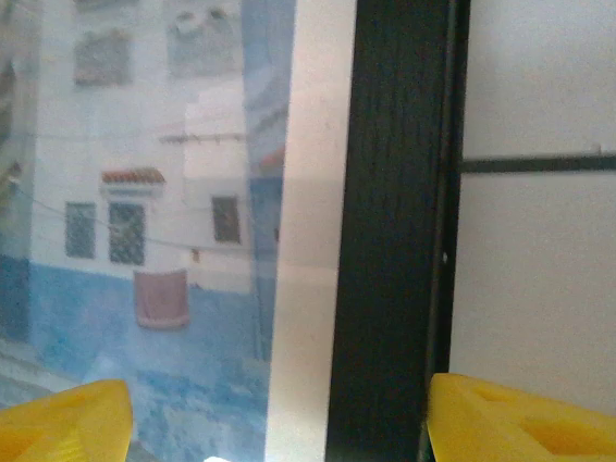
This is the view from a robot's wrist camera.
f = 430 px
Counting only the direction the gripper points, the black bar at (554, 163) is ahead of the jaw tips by 2.2 centimeters.
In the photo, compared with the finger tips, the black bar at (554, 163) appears higher.
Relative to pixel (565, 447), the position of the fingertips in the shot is higher.
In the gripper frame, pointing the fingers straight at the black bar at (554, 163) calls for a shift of 6.0 centimeters right and 4.6 centimeters up.
